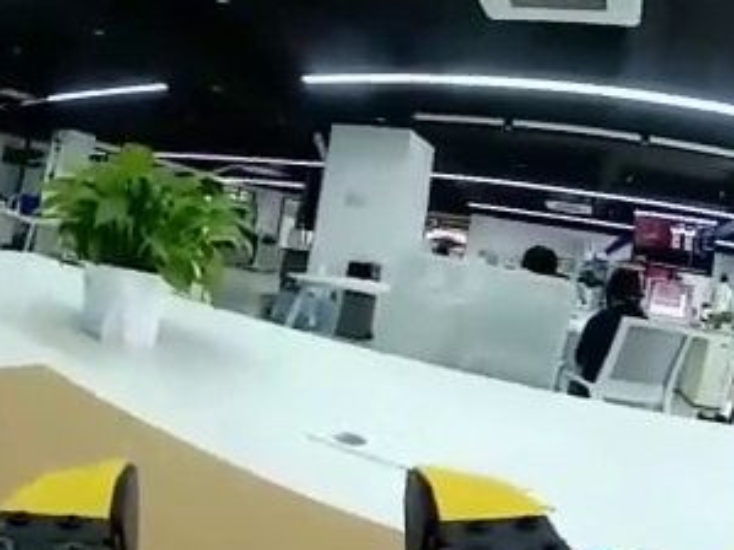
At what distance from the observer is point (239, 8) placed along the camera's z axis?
3.259 metres

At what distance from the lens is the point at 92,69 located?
14.220 ft

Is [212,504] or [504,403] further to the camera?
[504,403]

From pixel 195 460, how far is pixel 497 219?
544.2 centimetres

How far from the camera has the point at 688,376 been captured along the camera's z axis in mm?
4245

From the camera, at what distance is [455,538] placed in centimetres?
8.5

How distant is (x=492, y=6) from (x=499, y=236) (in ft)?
10.129

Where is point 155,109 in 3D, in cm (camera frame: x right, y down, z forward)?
(-214.1, -172.4, 482.1)

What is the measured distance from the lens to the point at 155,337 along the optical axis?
34.42 inches

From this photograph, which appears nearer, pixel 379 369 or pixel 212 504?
pixel 212 504

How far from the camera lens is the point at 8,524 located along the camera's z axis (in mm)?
62

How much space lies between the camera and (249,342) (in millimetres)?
1011

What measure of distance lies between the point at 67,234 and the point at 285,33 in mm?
3370

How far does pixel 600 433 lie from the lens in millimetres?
770

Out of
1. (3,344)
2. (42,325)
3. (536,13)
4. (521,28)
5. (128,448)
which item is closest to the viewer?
(128,448)

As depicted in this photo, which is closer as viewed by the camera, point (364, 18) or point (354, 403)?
point (354, 403)

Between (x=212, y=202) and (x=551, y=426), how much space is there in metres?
0.667

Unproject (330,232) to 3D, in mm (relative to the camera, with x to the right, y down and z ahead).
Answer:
(-376, -442, 5310)

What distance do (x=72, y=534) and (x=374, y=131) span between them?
5.527m

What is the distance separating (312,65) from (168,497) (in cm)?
439.7

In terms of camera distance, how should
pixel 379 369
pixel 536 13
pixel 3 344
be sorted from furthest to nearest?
pixel 536 13 > pixel 379 369 > pixel 3 344

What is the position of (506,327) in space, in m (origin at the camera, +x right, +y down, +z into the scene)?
(0.335, 0.126, 1.193)

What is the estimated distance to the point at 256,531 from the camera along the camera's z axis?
194 mm
